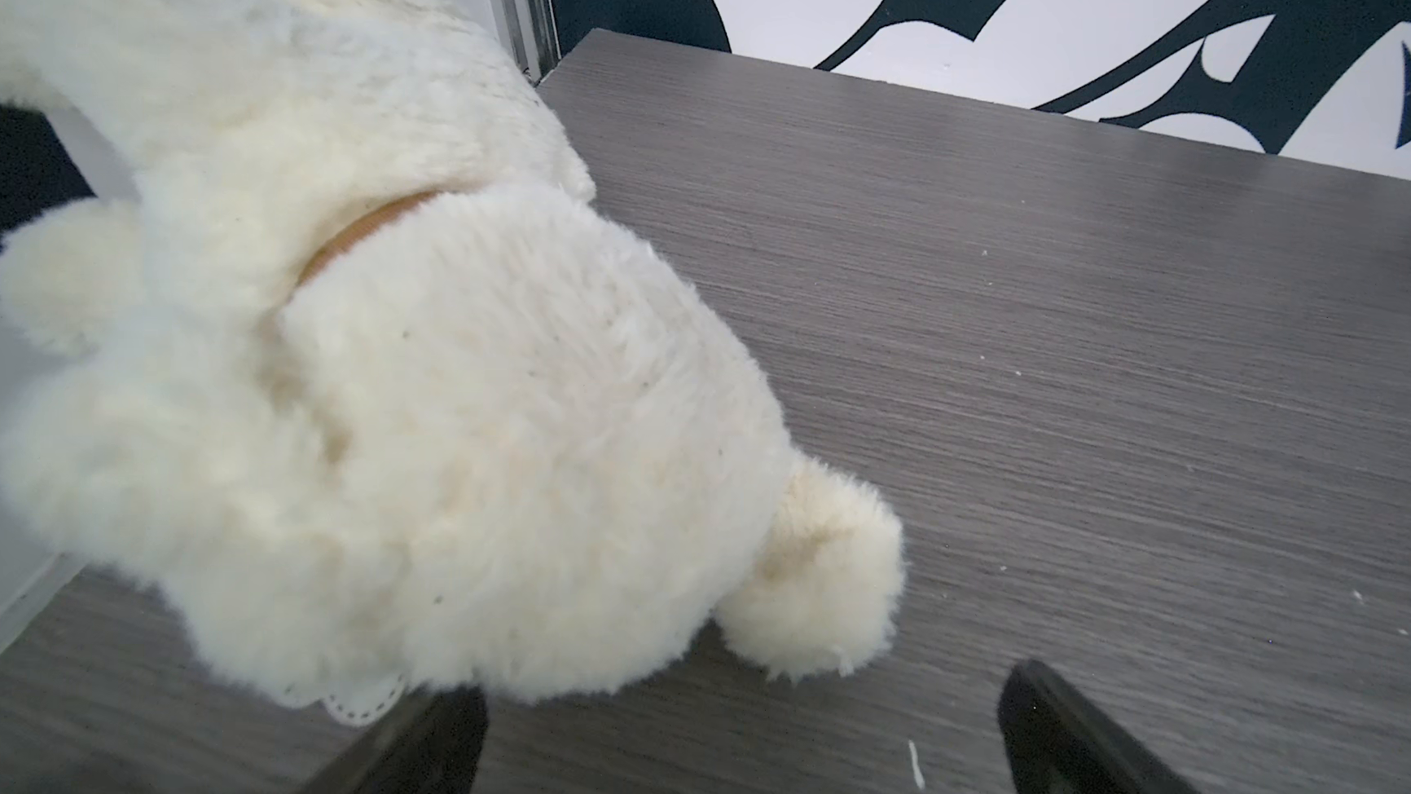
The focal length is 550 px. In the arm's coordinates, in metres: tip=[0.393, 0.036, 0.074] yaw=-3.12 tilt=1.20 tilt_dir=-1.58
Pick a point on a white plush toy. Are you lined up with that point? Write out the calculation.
White plush toy: pixel (358, 337)
Where the gripper would land if lowered vertically: (712, 765)
Offset right in the image ~ -0.064 m
Offset up in the image ~ 0.041 m
Image right, in the arm's axes = (cos(yaw), sin(yaw)) = (cos(-3.12), sin(-3.12)) = (-1.000, -0.022)
Image up, in the arm's axes = (-sin(yaw), cos(yaw)) = (0.022, -1.000)
Move = offset right * image right + offset up * image up = -0.064 * (-1.000, -0.022) + 0.041 * (0.022, -1.000) = (0.065, -0.040) m
Target = tip + move = (0.393, 0.036) + (0.065, -0.040) = (0.458, -0.004) m
Distance to move = sqrt(0.065**2 + (-0.040)**2) = 0.076 m
Lined up (within 0.02 m)? 0.076 >= 0.02, so no
